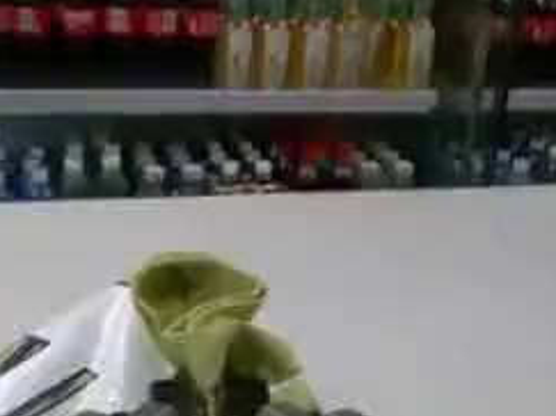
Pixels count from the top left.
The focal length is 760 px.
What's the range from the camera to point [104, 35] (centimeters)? 127.9 centimeters.
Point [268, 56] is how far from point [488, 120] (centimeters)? 42.4 centimeters.
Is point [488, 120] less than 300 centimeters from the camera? Yes.
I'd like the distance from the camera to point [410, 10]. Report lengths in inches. 57.6 inches.
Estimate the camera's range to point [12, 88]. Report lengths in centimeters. 123.6 centimeters.
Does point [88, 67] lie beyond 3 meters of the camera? No.
